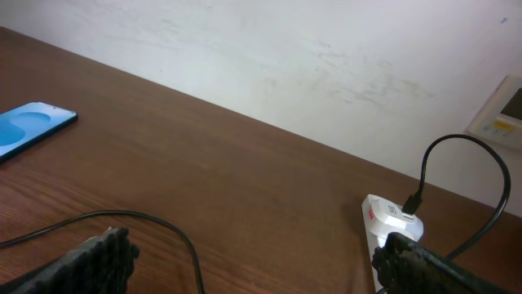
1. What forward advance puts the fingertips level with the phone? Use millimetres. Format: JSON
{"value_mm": 293}
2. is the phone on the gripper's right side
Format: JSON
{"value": false}
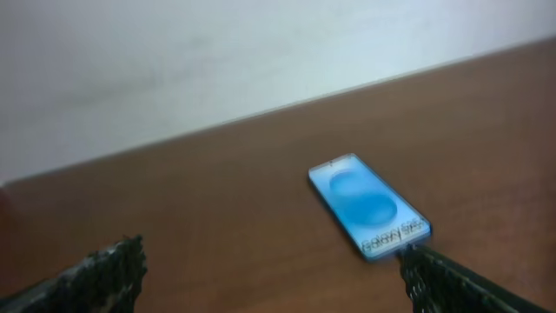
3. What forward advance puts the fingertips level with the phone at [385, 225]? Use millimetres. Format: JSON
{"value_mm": 160}
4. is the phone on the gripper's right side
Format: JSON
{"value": true}
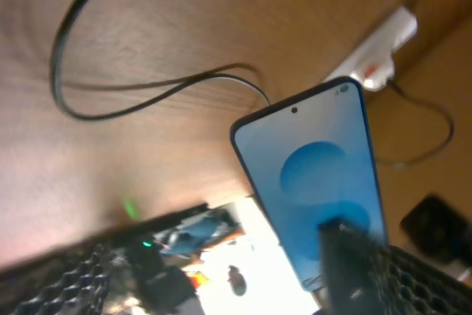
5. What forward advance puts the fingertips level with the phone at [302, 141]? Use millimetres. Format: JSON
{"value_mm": 78}
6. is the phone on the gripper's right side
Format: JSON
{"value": true}
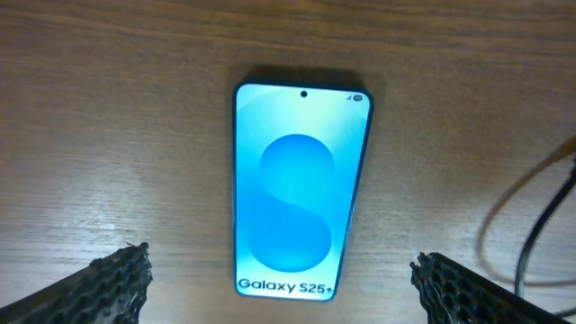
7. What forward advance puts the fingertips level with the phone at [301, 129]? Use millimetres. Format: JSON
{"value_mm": 86}
